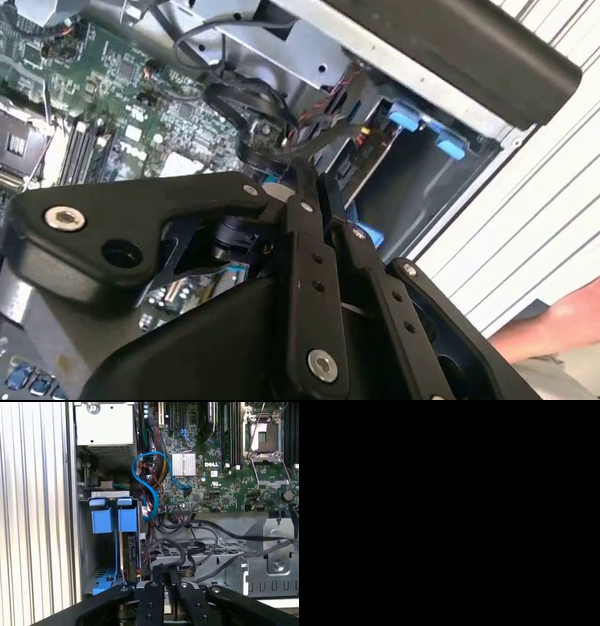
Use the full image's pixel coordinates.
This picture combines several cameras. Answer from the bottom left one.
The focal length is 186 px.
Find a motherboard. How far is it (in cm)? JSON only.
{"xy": [225, 490], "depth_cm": 35.8}
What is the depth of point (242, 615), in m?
0.081
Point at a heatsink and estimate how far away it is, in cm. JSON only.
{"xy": [184, 464], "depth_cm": 34.3}
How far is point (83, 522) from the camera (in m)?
0.230
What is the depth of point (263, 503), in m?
0.362
